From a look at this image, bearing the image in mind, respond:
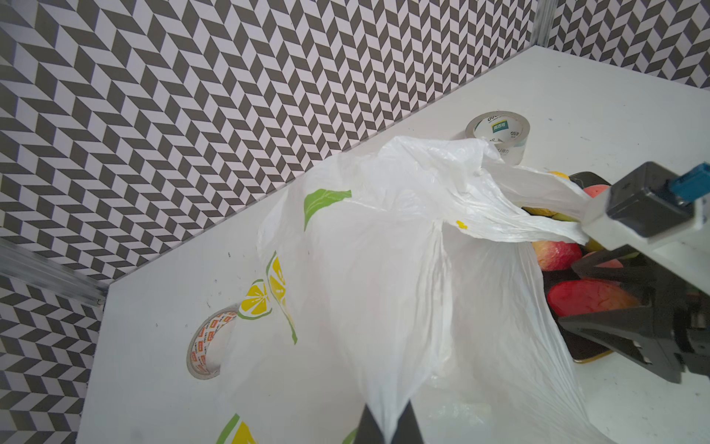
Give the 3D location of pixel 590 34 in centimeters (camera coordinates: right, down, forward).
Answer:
(51.0, -47.3, 60.7)

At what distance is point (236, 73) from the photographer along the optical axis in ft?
1.41

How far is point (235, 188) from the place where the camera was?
1.770ft

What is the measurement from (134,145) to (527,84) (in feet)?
2.61

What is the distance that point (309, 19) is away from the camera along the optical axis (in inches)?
17.03

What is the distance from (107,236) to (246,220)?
25.0 cm

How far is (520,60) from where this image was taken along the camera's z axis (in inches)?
25.35

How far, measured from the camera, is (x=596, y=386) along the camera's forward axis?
0.25m

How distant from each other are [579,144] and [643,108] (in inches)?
5.85

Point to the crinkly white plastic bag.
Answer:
[384, 269]

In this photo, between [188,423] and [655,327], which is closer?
[655,327]

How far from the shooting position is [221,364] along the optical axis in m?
0.35

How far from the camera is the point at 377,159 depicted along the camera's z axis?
0.635 ft

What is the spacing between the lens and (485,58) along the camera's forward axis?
2.132 ft

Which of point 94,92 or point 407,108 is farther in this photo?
point 407,108

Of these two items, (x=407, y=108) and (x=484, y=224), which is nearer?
(x=484, y=224)

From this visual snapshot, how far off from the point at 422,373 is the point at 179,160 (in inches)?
22.45

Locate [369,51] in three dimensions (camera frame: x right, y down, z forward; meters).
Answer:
(-0.019, -0.364, 0.512)
